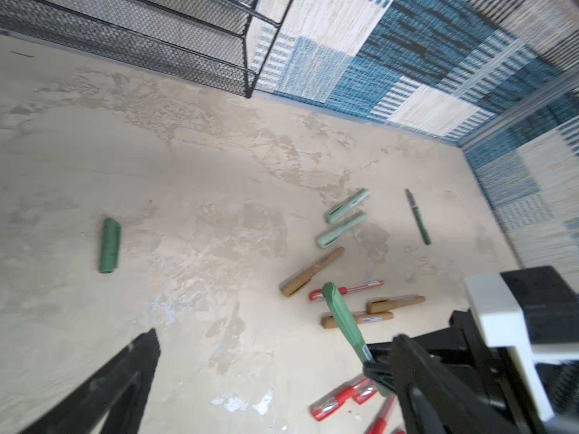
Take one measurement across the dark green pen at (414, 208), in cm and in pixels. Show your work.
Physical span ≈ 12.2 cm
Edge pixels: (407, 189), (428, 244)
Span in pixels = sqrt((428 - 407)^2 + (244 - 189)^2) = 59 px
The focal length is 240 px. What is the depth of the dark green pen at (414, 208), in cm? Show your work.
Depth = focal length * physical span / span in pixels = 240 * 12.2 / 59 = 49.6 cm
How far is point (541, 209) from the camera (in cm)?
64.7
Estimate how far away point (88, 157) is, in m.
0.31
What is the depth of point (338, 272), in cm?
39.3
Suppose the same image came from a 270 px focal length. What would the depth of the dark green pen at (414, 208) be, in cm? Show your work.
Depth = focal length * physical span / span in pixels = 270 * 12.2 / 59 = 55.8 cm
